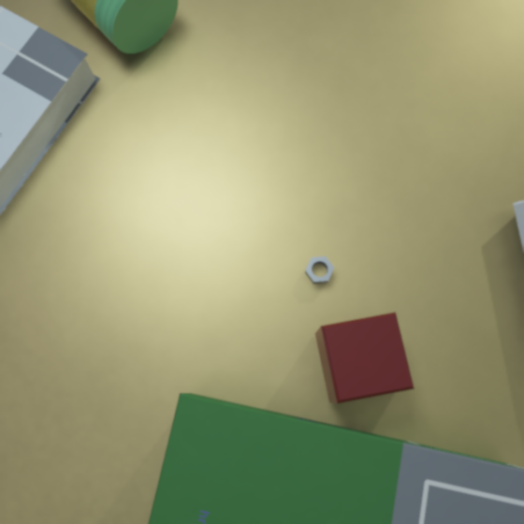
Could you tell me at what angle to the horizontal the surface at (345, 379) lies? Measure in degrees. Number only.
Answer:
0
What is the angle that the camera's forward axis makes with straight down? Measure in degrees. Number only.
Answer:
13
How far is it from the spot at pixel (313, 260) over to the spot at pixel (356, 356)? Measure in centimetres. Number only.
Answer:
6.0
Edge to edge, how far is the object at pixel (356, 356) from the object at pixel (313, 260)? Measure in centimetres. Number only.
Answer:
2.5
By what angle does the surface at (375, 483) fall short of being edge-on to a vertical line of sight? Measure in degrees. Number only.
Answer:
90
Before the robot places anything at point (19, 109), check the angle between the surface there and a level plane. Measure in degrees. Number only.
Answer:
0
